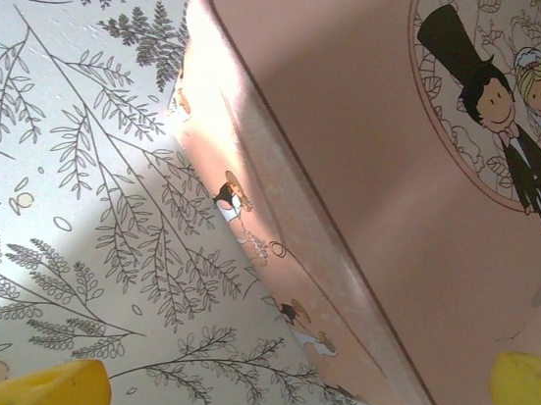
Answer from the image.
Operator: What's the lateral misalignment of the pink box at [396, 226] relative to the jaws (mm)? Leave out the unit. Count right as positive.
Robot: 32
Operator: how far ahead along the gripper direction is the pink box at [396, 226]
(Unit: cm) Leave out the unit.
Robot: 4.4
